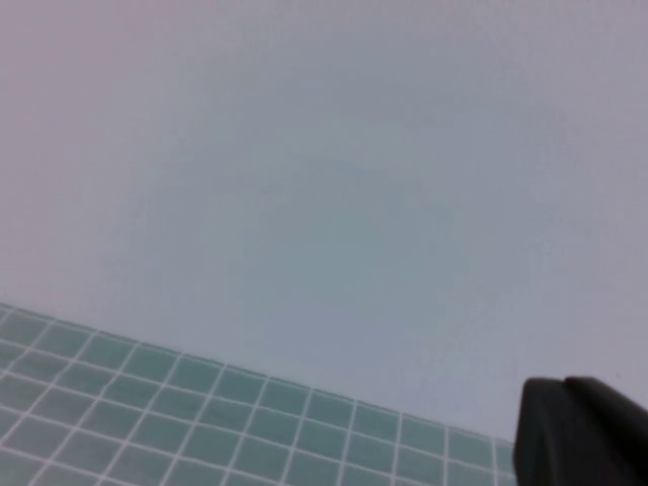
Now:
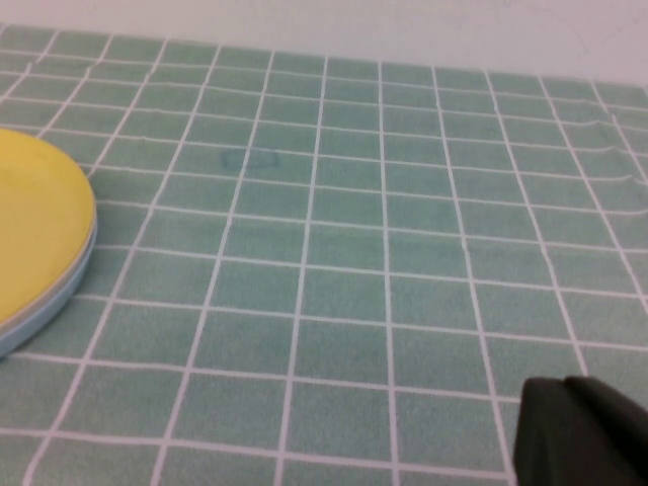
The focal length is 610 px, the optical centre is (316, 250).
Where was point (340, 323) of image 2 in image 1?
out of view
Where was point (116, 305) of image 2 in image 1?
out of view
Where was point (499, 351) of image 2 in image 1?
out of view
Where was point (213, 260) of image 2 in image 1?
out of view
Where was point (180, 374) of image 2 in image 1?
out of view
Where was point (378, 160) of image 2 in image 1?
out of view
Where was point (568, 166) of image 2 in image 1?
out of view
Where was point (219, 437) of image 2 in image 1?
out of view
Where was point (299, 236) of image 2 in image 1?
out of view
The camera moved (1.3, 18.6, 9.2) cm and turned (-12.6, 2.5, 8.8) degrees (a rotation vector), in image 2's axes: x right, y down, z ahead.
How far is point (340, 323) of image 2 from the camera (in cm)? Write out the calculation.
Match in image 1: out of view, so can't triangulate
Depth by eye ≈ 30.3 cm
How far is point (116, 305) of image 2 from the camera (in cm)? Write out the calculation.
Match in image 1: out of view, so can't triangulate
Depth by eye ≈ 30.0 cm
